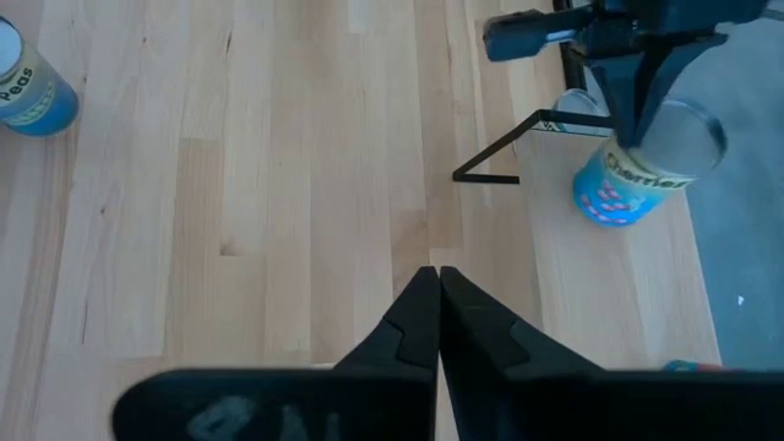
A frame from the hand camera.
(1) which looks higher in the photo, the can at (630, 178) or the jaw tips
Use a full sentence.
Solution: In the photo, the can at (630, 178) appears higher than the jaw tips.
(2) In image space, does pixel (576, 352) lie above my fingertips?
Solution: No.
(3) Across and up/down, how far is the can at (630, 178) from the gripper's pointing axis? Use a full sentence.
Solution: To line the gripper up with the can at (630, 178) in its own frame, it should move 17.2 cm right and 2.3 cm down.
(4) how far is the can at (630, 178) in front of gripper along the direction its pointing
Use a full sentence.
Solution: For the fingertips to be even with the can at (630, 178), the arm must advance 20.3 cm.
